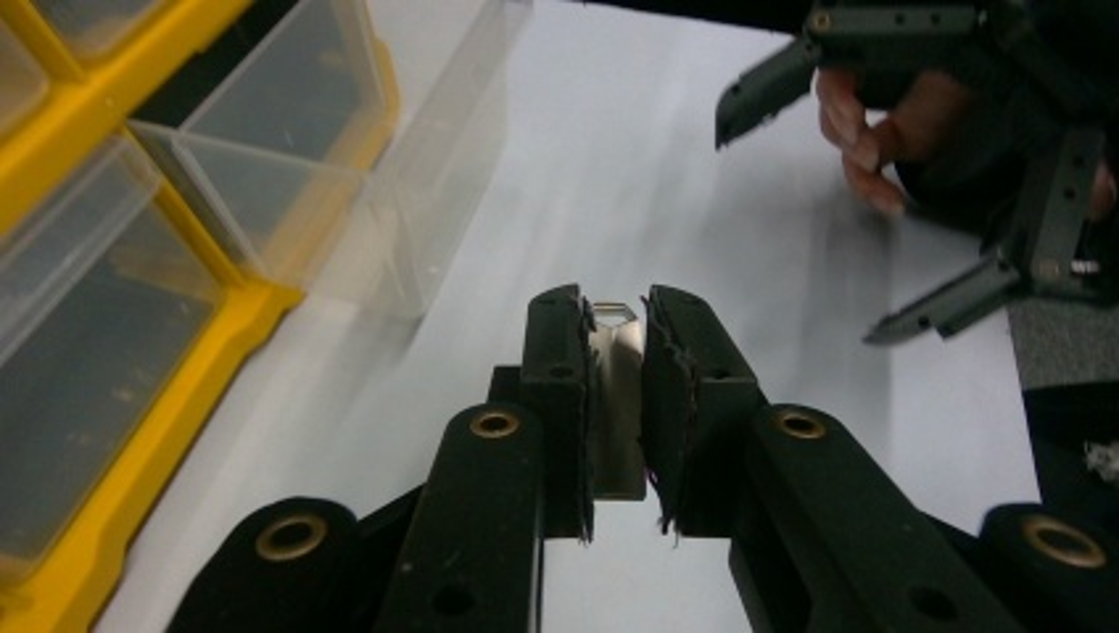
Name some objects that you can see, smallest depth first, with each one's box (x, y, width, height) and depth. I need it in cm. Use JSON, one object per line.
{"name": "clear plastic drawer", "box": [0, 137, 222, 446], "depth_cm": 17.5}
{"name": "yellow storage organizer", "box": [0, 0, 399, 630], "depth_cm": 18.6}

